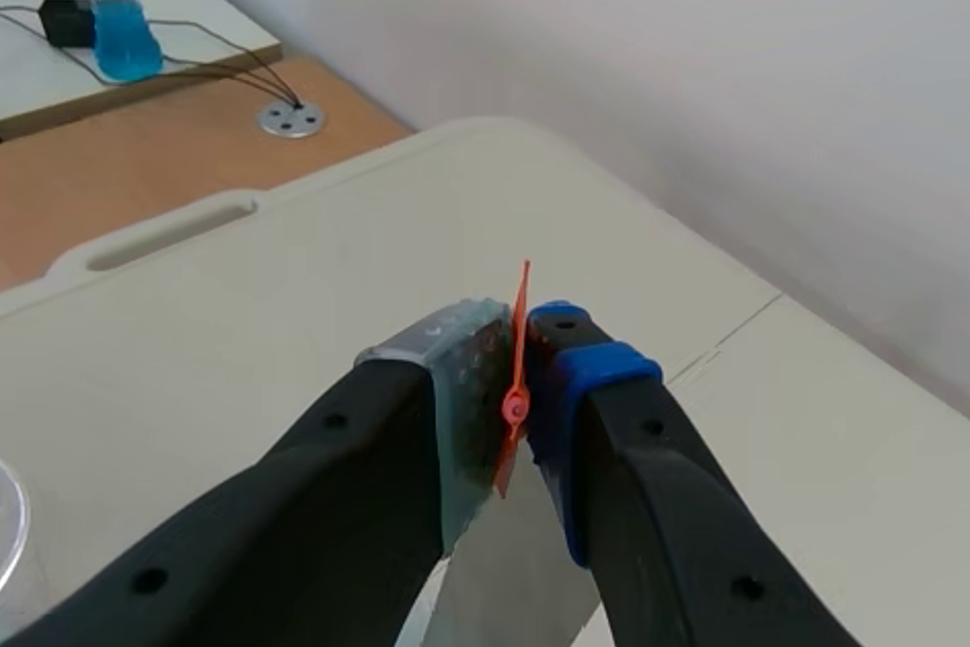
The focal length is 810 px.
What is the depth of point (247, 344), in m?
0.43
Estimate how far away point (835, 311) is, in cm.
68.9
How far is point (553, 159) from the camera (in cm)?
59.4
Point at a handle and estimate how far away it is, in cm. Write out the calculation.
Pixel: (120, 247)
Edges: (49, 274), (264, 194)
Size in pixels = sqrt((264 - 49)^2 + (274 - 194)^2) = 229 px
Real size: about 12.8 cm
Distance = focal length * real size / size in pixels = 810 * 12.8 / 229 = 45.3 cm
